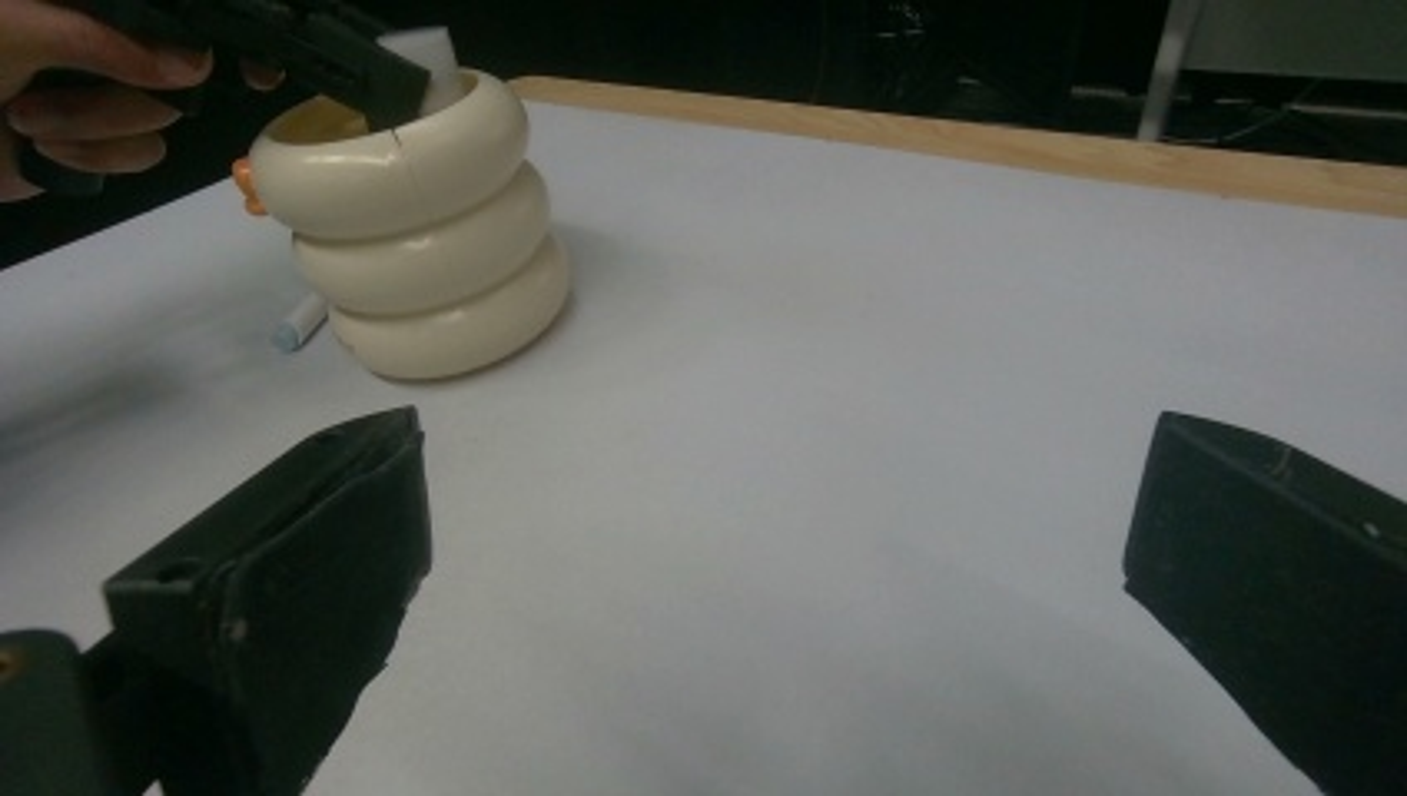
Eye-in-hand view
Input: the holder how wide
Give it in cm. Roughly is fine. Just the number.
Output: 10
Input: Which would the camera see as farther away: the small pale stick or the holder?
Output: small pale stick
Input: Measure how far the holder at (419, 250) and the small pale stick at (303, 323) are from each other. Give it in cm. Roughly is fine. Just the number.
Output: 11
